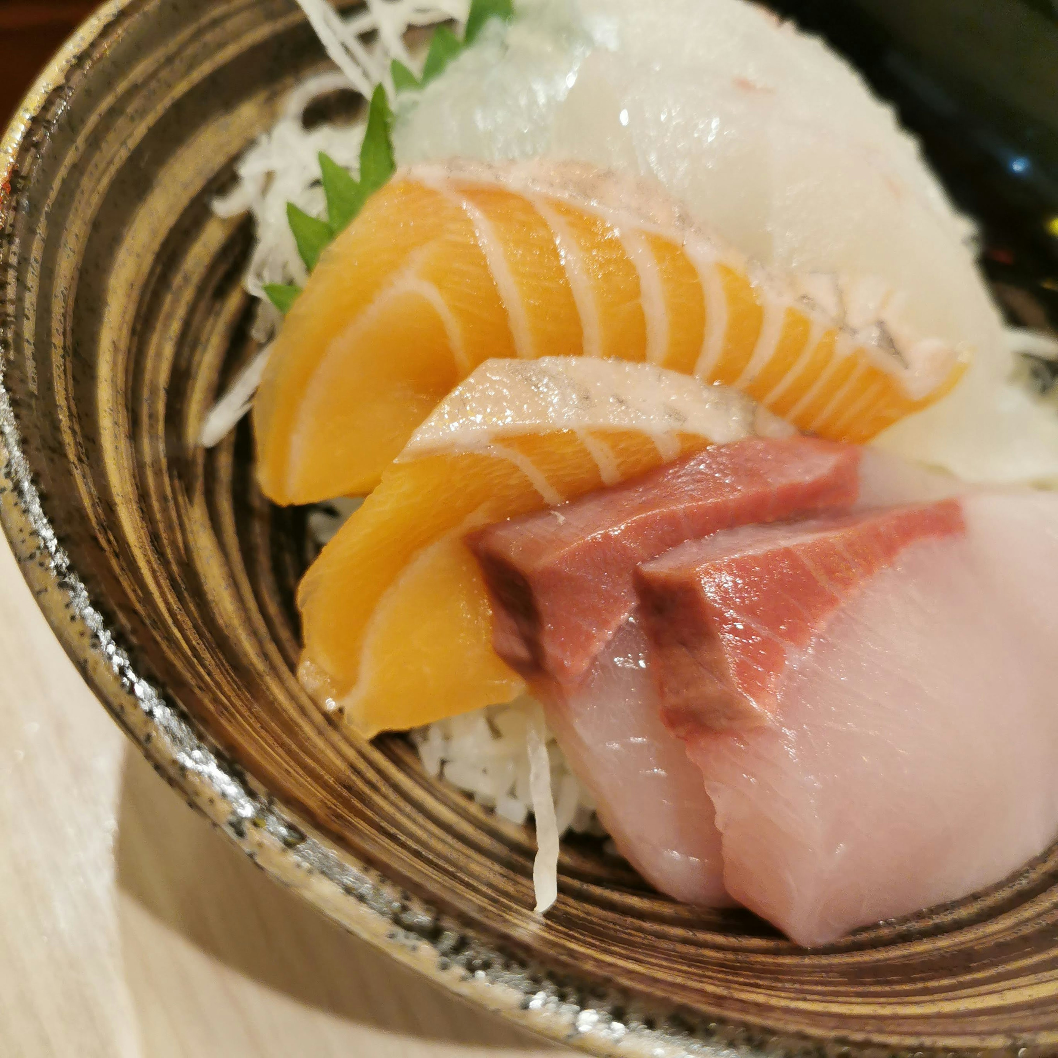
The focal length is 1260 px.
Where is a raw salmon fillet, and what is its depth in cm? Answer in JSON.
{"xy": [555, 302], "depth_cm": 11.7}
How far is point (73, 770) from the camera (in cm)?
13.2
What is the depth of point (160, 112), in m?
0.12
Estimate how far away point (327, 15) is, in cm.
14.5
